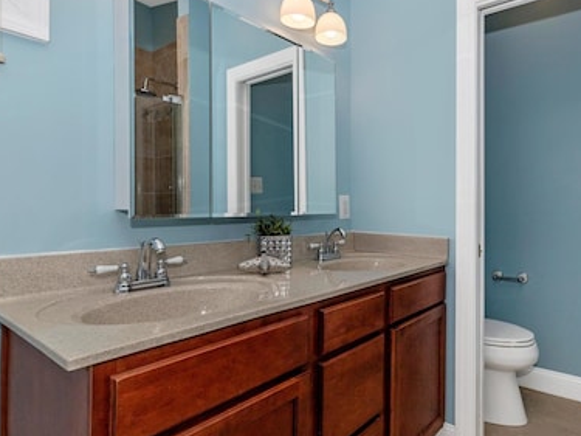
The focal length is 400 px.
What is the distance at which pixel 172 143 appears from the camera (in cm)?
142

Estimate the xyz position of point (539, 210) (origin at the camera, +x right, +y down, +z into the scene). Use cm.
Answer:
(155, -5, 226)

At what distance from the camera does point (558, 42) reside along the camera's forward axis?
2161 mm

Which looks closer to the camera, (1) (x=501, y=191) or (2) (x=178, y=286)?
(2) (x=178, y=286)

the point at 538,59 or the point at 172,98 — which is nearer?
the point at 172,98

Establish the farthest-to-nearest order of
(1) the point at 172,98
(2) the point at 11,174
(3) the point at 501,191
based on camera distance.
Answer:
(3) the point at 501,191 > (1) the point at 172,98 > (2) the point at 11,174

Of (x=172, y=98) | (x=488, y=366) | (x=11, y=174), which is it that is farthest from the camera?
(x=488, y=366)

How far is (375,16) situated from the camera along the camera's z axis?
6.68ft

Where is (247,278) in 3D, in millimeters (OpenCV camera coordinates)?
(-131, 199, 1402)

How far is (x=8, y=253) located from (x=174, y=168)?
0.49 m

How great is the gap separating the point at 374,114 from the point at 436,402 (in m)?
1.40

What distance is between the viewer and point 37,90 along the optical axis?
1186 mm

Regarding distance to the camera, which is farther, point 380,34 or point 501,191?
point 501,191

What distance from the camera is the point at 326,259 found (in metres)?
1.84

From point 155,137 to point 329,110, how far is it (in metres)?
0.97

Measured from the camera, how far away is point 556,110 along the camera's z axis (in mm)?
2174

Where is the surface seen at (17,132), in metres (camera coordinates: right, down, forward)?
(-0.69, -0.23, 1.16)

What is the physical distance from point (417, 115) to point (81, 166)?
4.53 feet

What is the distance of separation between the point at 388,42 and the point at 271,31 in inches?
24.7

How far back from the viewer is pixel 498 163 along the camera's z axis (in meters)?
2.46

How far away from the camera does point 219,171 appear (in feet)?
5.13

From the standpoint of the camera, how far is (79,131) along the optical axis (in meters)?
1.26

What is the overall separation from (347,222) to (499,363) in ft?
3.41
